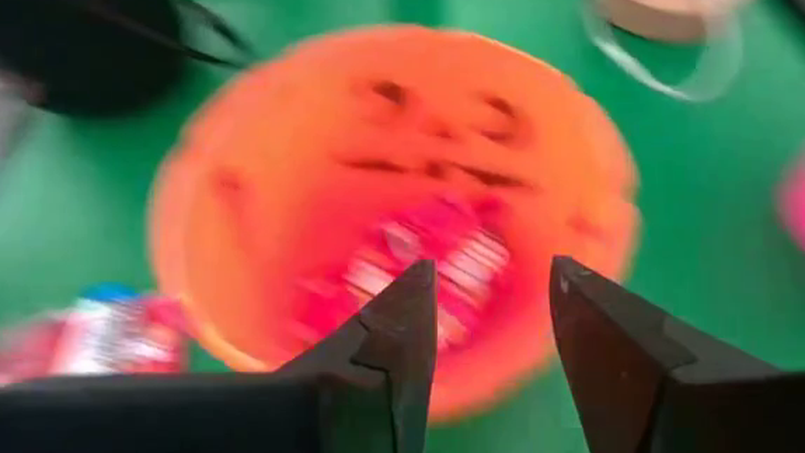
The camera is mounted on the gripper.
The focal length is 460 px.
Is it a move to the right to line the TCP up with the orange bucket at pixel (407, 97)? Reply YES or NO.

NO

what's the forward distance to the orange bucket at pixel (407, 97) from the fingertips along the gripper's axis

16.3 centimeters

